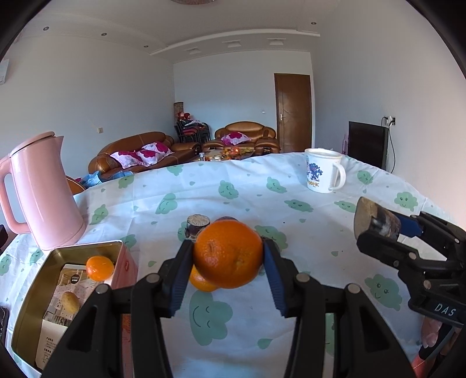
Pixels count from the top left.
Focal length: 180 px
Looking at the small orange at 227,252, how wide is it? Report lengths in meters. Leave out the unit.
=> 0.04
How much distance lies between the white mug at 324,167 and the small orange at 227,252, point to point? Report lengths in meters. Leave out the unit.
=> 0.36
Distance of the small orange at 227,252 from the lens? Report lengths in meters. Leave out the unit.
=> 0.10
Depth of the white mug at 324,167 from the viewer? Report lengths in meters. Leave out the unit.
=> 0.36
